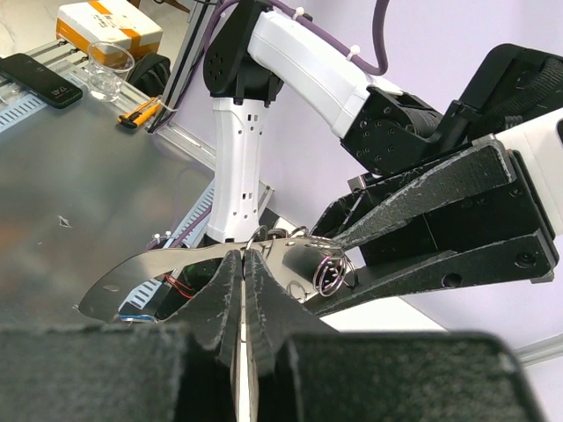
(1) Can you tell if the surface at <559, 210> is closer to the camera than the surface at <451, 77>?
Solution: yes
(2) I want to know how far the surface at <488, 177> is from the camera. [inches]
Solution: ~7.6 inches
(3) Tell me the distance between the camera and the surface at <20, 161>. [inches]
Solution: ~23.0 inches
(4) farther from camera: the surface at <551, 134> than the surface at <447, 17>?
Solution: no
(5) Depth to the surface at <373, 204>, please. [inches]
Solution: ~9.0 inches
